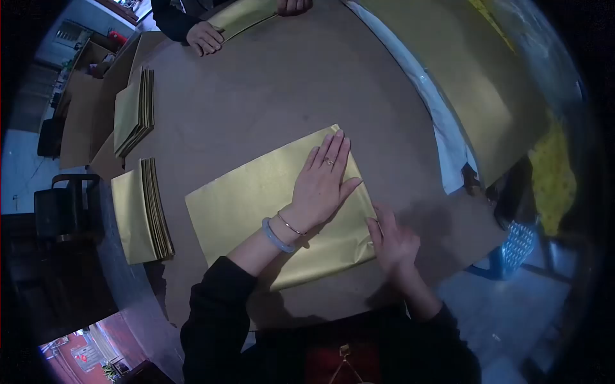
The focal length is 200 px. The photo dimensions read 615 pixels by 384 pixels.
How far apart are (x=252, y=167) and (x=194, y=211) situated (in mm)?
163

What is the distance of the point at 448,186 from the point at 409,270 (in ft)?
0.577

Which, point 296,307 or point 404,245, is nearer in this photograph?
point 404,245

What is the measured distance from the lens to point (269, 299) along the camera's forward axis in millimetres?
348

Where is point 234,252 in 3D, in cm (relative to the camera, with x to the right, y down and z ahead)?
(-10.0, 8.6, 27.3)

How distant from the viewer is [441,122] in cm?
27.1

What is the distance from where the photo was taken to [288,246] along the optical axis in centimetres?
29.4

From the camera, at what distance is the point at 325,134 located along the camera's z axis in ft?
1.097

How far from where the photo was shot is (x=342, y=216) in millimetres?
334

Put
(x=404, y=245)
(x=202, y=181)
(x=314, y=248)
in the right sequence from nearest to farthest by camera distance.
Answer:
(x=404, y=245) → (x=314, y=248) → (x=202, y=181)

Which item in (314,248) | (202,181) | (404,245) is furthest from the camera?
(202,181)

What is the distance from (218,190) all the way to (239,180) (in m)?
0.050

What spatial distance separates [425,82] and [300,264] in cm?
40.8

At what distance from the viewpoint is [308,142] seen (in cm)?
34.1

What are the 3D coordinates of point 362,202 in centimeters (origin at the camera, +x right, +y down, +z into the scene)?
(10.5, 1.2, 32.4)

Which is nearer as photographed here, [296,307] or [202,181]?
[296,307]

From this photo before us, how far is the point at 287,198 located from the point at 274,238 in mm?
85

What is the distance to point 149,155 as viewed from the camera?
400 mm

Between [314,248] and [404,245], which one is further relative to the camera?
[314,248]

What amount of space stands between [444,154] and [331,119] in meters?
0.224

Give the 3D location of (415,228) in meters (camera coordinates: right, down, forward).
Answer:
(0.209, 0.060, 0.314)

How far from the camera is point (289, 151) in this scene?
1.136 ft

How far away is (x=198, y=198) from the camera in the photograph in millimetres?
374
